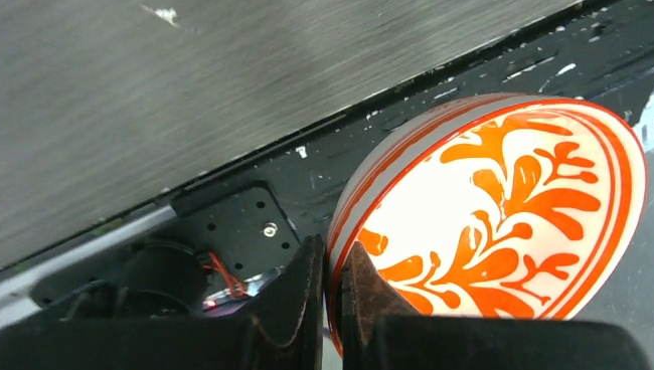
> How much further from the lens than pixel (384,273) is pixel (537,86)?
5.2 inches
> delta depth pixel (273,146) vs pixel (91,23)?
1.9 inches
> Which is nearer in depth, pixel (307,111) or pixel (591,225)?
pixel (591,225)
> Estimate the camera's range to pixel (406,169).
4.3 inches
> Using depth, how far is pixel (406,169) from pixel (384,273)?
3.1 inches
> Distance, pixel (307,111) to pixel (91,23)?
5.5 inches
